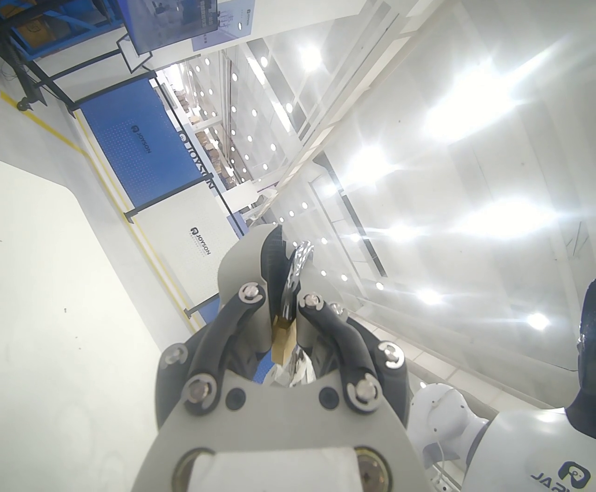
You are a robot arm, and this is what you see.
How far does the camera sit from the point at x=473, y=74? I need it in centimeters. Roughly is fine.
242 centimeters

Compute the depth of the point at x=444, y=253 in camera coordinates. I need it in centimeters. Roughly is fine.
392 centimeters

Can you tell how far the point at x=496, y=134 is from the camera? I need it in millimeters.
2550 millimeters

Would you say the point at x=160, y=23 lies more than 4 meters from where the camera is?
No

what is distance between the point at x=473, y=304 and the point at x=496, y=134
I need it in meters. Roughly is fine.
2.90 meters

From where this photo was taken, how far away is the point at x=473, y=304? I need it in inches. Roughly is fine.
154 inches

